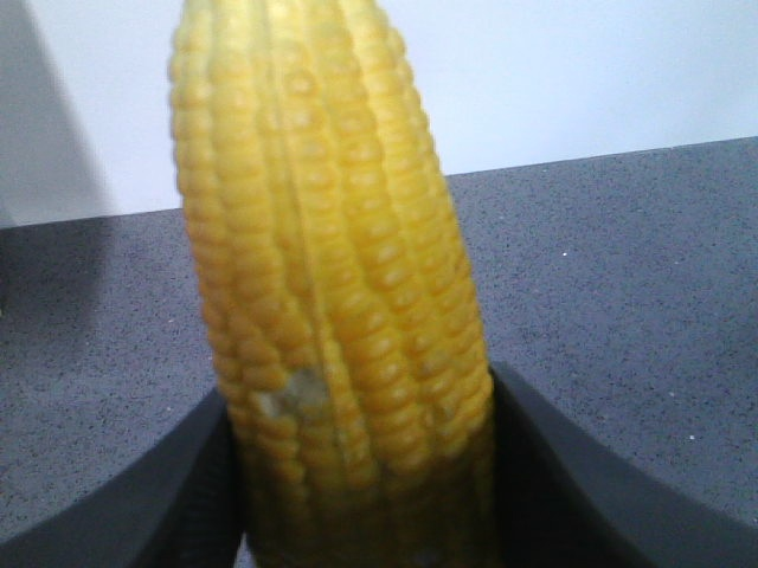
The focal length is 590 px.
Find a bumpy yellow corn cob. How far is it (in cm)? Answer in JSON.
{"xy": [340, 310], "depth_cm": 8.7}
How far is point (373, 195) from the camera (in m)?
0.09
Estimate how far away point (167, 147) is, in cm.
54.9
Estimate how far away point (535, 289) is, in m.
0.51
